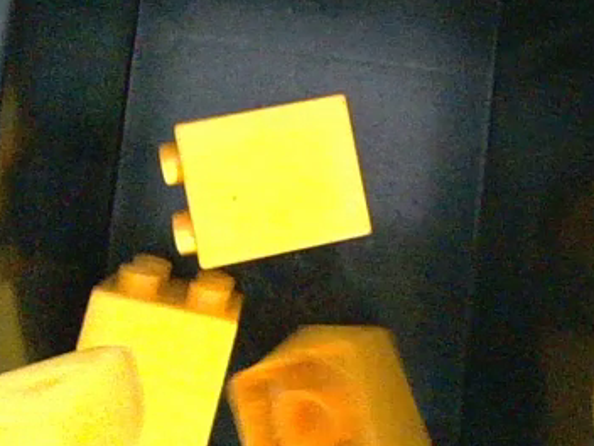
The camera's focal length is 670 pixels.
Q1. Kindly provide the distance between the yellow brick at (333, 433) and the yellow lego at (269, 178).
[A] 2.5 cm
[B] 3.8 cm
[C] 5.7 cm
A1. C

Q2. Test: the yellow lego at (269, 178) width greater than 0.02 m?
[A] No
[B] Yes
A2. B

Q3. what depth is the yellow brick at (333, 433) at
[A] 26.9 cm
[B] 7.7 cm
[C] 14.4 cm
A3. C

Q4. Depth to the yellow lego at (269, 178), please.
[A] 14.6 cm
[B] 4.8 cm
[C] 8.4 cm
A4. A

